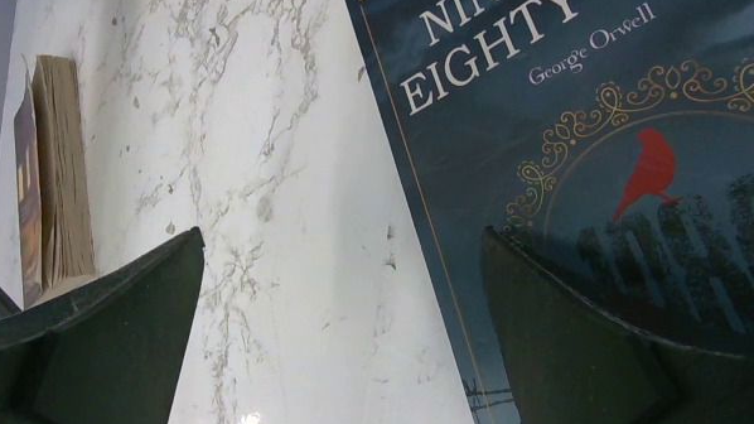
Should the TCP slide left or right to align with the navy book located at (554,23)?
right
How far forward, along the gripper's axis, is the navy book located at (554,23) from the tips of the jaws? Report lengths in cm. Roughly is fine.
about 5 centimeters
